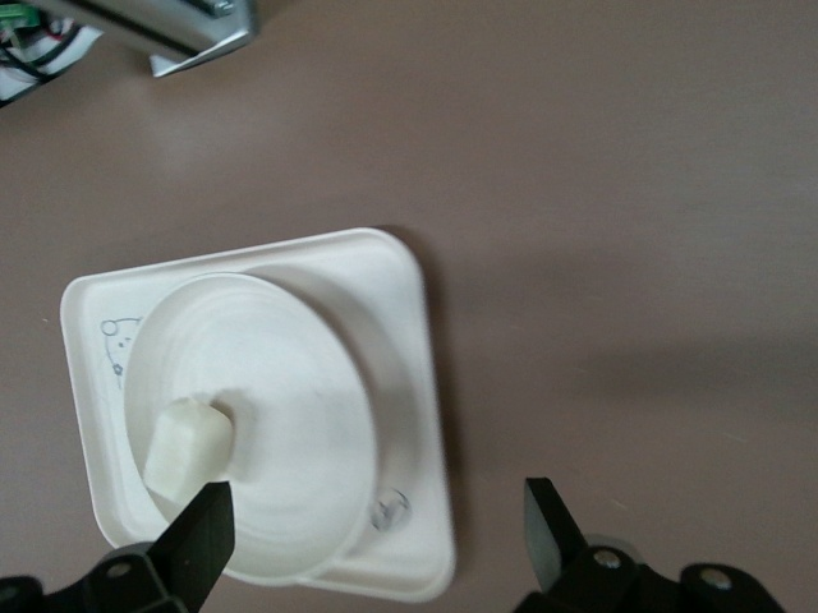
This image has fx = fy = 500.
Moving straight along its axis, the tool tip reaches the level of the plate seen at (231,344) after 17cm.
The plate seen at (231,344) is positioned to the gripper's left.
